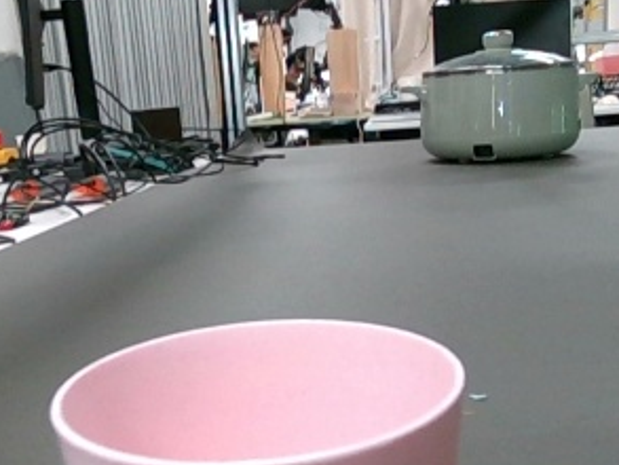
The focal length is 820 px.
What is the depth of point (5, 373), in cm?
44.0
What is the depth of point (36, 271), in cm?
71.7
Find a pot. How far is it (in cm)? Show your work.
Pixel: (495, 104)
Edges: (423, 96), (579, 96)
Apparent size = 579 − 423 = 156 px
Real size ≈ 23.5 cm
Depth = focal length × real size ÷ apparent size = 820 × 23.5 ÷ 156 = 123.5 cm
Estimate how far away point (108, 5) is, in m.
3.012
